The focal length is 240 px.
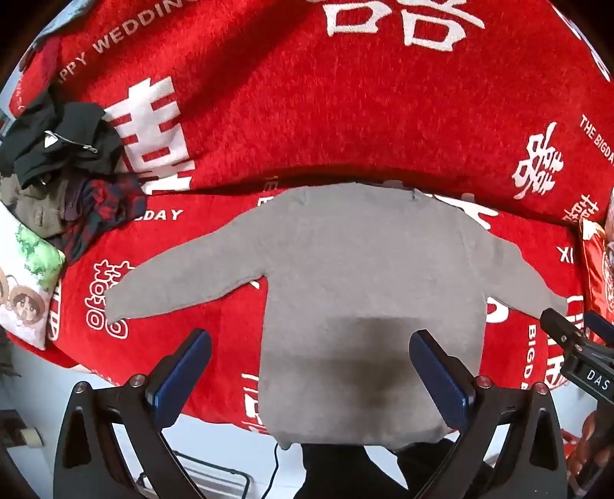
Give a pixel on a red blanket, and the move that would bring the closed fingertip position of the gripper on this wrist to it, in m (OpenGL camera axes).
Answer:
(307, 115), offset (-0.001, 0.262, -0.188)

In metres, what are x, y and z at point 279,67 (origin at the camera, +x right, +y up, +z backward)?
(-0.043, 0.290, -0.265)

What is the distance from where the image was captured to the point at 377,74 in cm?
25.1

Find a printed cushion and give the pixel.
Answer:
[27, 284]

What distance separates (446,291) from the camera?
1.217 ft

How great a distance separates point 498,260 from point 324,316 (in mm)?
395

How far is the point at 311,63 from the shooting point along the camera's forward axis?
25.3 centimetres

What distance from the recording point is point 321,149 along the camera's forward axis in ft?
1.188

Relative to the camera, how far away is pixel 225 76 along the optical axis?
0.274 meters

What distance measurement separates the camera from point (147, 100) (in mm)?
275

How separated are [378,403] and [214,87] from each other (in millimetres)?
589

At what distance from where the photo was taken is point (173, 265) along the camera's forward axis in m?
0.415

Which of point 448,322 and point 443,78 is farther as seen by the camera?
point 448,322

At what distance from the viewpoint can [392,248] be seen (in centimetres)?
40.0

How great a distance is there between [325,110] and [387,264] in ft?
0.890

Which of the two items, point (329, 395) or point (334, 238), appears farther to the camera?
point (334, 238)

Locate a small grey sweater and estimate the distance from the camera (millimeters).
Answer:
[368,276], 384 millimeters

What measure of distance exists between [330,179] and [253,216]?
0.169m

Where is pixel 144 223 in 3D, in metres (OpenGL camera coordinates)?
(-0.377, 0.087, -0.444)

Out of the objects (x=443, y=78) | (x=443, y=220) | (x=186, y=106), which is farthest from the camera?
(x=443, y=220)
